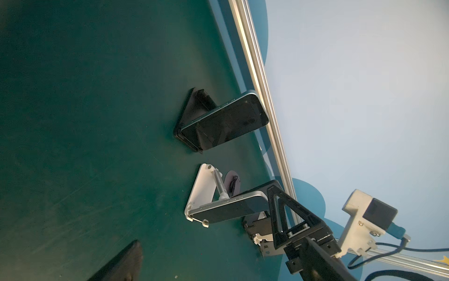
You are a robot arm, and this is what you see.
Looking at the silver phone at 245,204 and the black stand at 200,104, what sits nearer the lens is the silver phone.
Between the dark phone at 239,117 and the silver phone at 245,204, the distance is 13.1 centimeters.
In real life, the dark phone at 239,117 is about 14.5 centimeters long.
